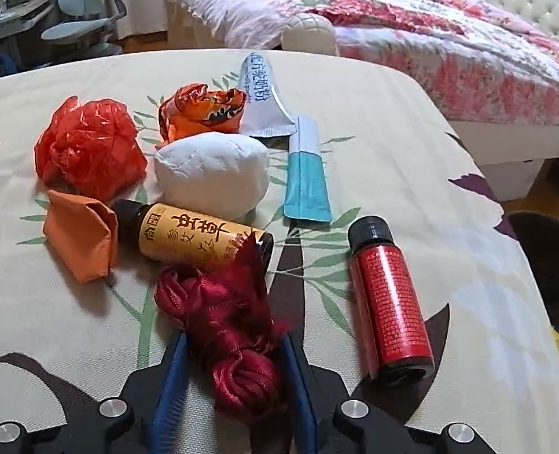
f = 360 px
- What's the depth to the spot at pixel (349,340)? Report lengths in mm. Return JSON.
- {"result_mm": 133}
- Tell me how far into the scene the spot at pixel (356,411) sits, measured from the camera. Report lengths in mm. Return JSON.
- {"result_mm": 75}
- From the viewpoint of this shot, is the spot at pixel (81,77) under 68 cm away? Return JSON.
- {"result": true}
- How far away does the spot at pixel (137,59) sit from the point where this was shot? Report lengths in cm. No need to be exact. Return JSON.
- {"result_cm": 34}
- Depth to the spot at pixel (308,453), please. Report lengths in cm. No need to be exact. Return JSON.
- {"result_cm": 7}
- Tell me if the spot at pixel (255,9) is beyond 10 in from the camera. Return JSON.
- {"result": true}
